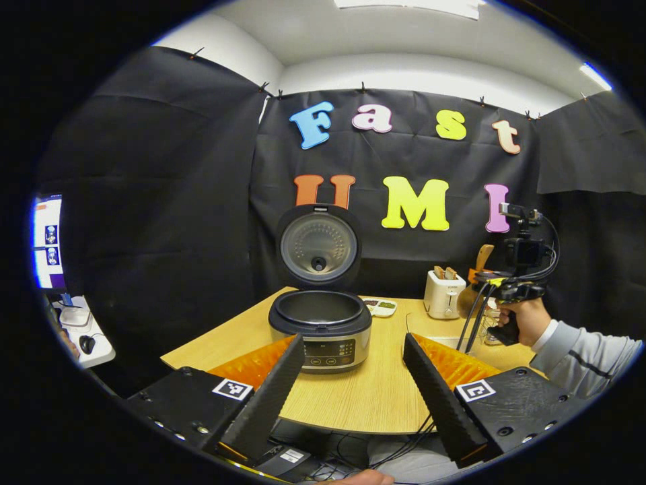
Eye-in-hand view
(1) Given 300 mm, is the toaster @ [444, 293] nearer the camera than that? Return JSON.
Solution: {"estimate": false}
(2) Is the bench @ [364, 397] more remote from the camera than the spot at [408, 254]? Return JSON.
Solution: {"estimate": false}
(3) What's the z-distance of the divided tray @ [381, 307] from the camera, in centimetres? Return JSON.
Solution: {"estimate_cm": 76.0}
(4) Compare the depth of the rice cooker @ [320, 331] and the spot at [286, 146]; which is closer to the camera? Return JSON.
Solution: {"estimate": "rice cooker @ [320, 331]"}
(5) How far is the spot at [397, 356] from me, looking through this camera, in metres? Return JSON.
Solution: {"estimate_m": 0.447}
